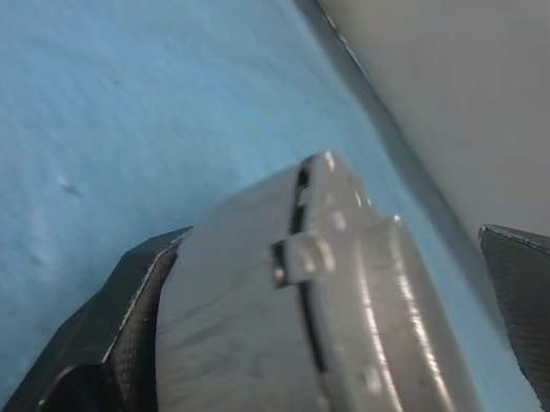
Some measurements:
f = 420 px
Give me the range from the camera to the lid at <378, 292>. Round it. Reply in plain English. The lid at <378, 292> lies at roughly 7 cm from the camera.
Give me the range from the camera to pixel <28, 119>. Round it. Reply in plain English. Pixel <28, 119> lies at roughly 11 cm from the camera.
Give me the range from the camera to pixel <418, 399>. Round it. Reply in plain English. Pixel <418, 399> lies at roughly 6 cm from the camera.
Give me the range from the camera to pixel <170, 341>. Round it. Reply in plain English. Pixel <170, 341> lies at roughly 7 cm from the camera.
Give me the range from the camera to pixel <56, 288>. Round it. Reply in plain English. Pixel <56, 288> lies at roughly 9 cm from the camera.
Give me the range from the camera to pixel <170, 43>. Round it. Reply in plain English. Pixel <170, 43> lies at roughly 20 cm from the camera.
